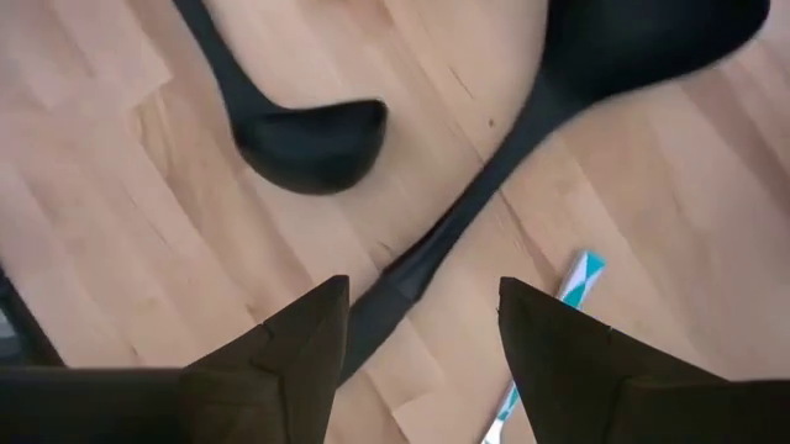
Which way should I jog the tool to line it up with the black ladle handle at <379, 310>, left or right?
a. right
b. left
b

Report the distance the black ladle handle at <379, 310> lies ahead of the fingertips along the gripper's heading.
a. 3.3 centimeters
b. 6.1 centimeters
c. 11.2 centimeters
c

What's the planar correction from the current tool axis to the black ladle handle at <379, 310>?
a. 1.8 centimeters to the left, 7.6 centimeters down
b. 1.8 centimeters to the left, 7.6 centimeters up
a

